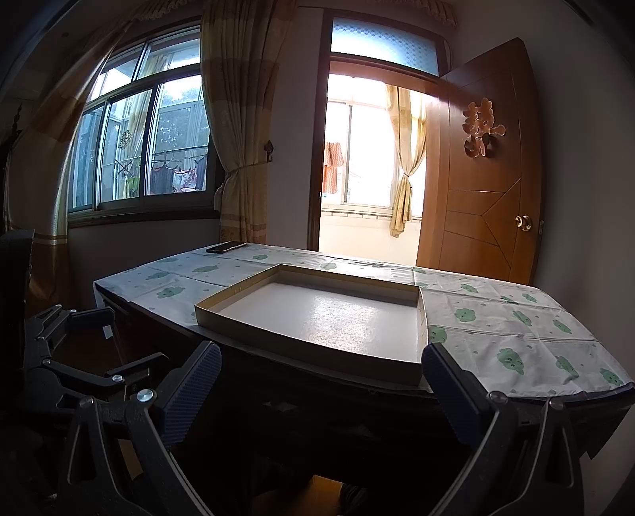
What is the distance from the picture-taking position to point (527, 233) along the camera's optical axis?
69.7 centimetres

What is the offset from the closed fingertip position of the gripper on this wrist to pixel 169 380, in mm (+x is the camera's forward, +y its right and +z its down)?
(-60, -56, 2)

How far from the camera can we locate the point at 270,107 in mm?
1048

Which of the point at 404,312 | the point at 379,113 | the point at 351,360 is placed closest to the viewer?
the point at 351,360

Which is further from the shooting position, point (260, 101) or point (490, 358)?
point (260, 101)

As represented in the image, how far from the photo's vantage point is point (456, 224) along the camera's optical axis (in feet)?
3.844

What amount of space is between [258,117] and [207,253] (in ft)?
2.661

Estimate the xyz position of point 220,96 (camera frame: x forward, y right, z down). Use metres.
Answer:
(0.926, -0.525, -0.926)

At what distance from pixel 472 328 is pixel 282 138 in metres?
1.231

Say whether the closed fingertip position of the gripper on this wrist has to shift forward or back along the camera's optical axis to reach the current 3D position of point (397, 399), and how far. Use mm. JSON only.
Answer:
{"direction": "forward", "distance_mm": 61}

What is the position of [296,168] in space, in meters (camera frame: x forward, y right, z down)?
(1.191, -0.136, -0.564)

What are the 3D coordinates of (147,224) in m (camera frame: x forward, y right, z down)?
(1.119, -1.006, -0.292)

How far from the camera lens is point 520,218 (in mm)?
721

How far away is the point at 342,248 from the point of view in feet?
9.522

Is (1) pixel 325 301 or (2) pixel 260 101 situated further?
(2) pixel 260 101

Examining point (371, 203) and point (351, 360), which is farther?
point (371, 203)

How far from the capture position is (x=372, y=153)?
8.715ft

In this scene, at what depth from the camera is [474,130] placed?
2.952ft

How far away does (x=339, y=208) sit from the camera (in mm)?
2781

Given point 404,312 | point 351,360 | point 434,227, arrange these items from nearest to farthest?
point 351,360 → point 404,312 → point 434,227

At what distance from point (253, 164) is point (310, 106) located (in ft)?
1.501

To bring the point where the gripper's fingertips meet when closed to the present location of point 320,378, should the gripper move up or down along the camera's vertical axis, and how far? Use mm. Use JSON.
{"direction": "down", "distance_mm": 59}

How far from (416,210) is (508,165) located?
2.208 meters

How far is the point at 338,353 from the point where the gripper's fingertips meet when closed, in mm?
93

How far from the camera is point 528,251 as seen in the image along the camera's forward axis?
2.293 ft

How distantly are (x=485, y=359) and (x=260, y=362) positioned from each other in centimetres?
25.3

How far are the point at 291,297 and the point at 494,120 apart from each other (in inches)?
47.08
